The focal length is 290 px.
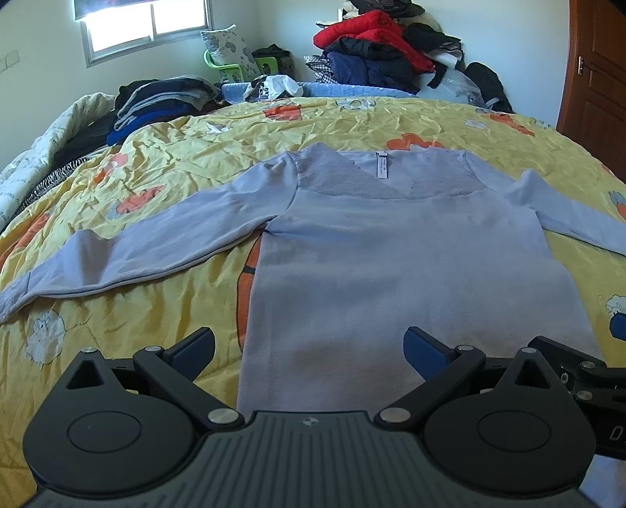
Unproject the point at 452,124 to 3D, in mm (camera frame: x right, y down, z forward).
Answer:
(310, -295, 533)

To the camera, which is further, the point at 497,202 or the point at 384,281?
the point at 497,202

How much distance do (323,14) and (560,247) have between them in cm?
253.2

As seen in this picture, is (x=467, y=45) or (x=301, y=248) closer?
(x=301, y=248)

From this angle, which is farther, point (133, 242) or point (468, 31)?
point (468, 31)

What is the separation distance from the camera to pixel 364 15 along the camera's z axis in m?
1.147

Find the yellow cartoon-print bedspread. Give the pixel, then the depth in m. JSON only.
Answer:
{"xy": [164, 156], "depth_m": 0.452}

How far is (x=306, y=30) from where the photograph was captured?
6.384 feet

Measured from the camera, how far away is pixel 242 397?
163 millimetres

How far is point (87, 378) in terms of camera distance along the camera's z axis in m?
0.069

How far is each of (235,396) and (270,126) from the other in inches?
18.55

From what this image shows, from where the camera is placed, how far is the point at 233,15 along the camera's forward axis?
6.099 feet

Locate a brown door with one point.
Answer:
(594, 86)

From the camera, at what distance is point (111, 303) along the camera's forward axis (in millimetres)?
222

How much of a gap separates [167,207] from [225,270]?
15.6 centimetres

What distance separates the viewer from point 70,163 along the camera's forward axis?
2.032 ft

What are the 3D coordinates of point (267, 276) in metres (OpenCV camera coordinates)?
(-0.033, 0.013, 0.231)

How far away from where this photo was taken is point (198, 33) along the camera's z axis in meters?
1.712

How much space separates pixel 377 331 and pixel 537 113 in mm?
2238
